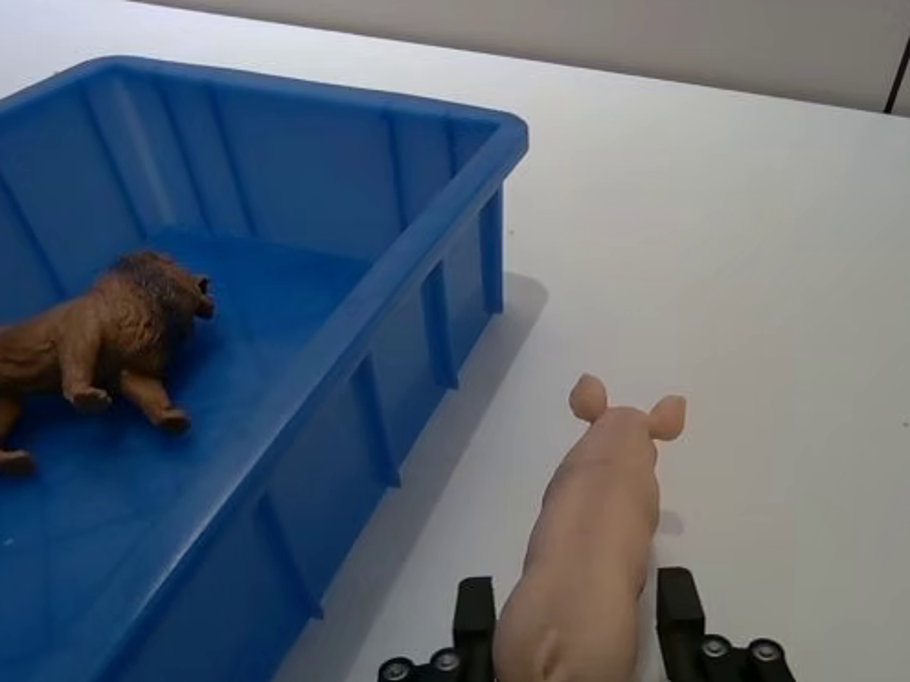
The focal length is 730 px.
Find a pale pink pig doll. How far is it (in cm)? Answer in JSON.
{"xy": [565, 638], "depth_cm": 14.9}
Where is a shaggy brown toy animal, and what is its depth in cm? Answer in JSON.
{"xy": [107, 341], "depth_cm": 22.2}
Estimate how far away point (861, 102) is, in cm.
45.7
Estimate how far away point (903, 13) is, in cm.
41.8
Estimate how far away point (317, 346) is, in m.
0.163
